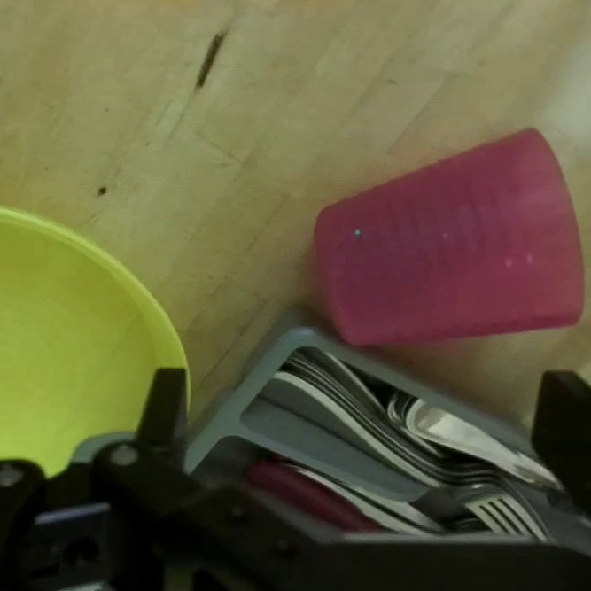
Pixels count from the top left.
Please, the length of the purple cup? A rough figure will do. Reply in plain English.
Answer: At full length, the purple cup measures close to 3 in.
Quick one: is the purple cup under 1 in wide? True or false?
Answer: false
What depth would a depth sensor at the camera report for the purple cup? A rough figure will do. Reply in plain English.
Answer: The purple cup has a depth from the camera of 8 in.
